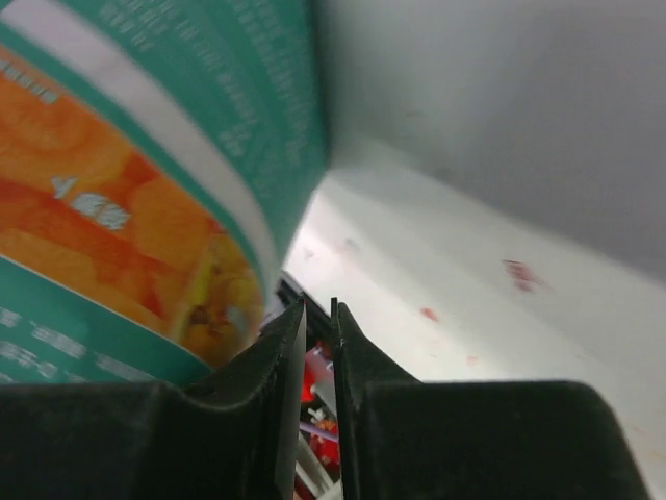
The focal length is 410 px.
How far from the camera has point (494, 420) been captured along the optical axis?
3.1 centimetres

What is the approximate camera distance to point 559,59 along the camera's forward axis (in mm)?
98

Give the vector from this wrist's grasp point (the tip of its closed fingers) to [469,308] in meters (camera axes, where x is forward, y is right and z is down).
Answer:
(0.051, 0.072, 0.008)

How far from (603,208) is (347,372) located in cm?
8.5

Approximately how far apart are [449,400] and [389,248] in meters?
0.207

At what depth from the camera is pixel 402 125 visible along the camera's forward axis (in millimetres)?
164

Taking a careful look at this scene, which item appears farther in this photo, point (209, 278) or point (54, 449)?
point (209, 278)

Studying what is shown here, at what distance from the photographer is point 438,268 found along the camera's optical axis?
8.03 inches

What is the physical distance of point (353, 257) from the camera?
0.974ft

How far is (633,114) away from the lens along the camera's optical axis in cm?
9.1

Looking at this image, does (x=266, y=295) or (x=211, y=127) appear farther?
(x=266, y=295)

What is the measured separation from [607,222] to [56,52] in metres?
0.143

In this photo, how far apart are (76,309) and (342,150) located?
0.157 meters

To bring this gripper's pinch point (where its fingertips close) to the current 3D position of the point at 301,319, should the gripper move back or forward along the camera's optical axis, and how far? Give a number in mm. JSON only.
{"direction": "back", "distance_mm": 24}

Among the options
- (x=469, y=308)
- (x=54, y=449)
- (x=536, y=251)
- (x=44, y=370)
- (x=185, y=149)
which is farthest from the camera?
(x=469, y=308)

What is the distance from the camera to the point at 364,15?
0.479 feet

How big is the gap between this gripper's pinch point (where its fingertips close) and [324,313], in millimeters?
333

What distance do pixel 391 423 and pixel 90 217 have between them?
90 millimetres

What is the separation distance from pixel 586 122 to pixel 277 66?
0.310ft

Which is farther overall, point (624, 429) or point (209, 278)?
point (624, 429)

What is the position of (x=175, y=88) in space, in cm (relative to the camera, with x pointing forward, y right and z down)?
(10.6, -4.2, -4.3)

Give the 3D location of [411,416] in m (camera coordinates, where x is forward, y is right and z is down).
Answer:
(0.032, 0.006, 0.013)

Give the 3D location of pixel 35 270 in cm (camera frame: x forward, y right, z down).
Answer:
(8.7, -6.5, 0.4)

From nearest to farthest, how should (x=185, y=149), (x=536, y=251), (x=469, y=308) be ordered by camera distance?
(x=185, y=149), (x=536, y=251), (x=469, y=308)

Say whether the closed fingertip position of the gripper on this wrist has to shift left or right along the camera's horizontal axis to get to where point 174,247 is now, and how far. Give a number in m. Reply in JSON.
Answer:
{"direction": "left", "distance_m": 0.037}

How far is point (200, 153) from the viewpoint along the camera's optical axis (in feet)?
0.371

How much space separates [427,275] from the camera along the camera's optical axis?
218mm
